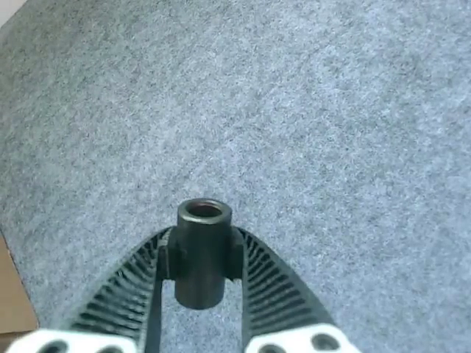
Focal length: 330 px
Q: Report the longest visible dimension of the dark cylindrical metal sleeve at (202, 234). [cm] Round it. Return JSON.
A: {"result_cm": 4}
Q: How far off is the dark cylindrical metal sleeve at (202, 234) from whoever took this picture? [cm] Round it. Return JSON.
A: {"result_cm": 11}
